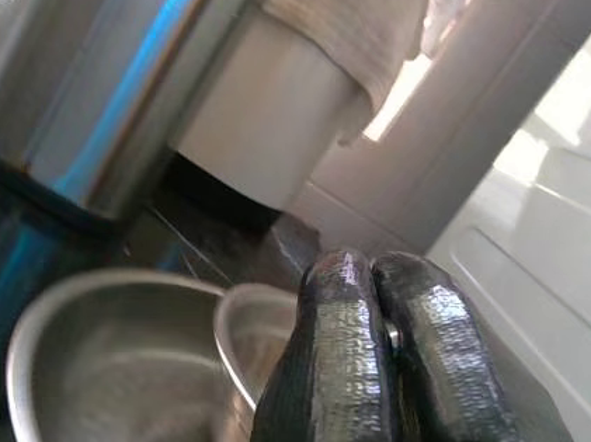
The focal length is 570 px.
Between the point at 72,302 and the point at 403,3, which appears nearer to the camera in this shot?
the point at 72,302

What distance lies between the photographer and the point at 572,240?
1.214 ft

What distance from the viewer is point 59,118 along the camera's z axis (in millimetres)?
320

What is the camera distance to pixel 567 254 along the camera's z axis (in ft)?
1.202

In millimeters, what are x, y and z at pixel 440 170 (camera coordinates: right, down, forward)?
(176, -61, 676)

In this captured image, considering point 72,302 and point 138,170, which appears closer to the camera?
point 72,302

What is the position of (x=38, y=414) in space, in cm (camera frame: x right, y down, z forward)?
(-7.3, 5.5, 15.9)

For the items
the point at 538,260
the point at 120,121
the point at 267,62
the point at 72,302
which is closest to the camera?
the point at 72,302

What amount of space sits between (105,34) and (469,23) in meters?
0.447

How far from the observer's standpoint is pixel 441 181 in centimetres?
67.9

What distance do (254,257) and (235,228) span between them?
0.050m

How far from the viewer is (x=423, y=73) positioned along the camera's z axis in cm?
64.2

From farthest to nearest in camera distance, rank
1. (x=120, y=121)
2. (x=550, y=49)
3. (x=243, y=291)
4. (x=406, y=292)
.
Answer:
(x=550, y=49)
(x=120, y=121)
(x=243, y=291)
(x=406, y=292)

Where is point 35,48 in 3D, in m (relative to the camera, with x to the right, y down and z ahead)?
(-0.145, -0.096, 0.315)

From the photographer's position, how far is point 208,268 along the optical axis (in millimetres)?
389

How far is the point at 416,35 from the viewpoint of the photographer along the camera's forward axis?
0.482m

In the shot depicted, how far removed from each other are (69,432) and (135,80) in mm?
202

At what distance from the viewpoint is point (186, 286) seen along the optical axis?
266mm

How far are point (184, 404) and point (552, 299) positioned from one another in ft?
0.815

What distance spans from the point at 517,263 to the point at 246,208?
23.9 centimetres

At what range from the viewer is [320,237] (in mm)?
671

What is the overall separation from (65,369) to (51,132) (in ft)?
0.581

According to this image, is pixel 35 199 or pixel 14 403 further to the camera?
pixel 35 199
